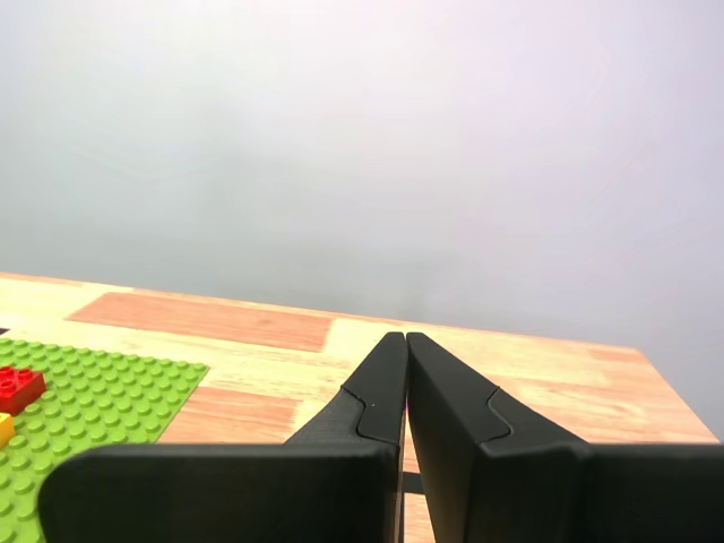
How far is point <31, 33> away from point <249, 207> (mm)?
The actual distance between point <31, 33> and point <249, 207> is close to 588 millimeters.

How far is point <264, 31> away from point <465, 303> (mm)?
The actual distance between point <264, 31> and point <465, 303> is close to 742 millimeters.

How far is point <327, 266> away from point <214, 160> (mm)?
The actual distance between point <327, 266> and point <214, 160> is close to 355 millimeters.

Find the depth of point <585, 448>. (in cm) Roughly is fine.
Point <585, 448> lies at roughly 4 centimeters from the camera.

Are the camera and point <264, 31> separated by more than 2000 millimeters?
no

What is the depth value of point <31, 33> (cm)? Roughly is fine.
Looking through the camera, point <31, 33> is about 96 centimeters away.

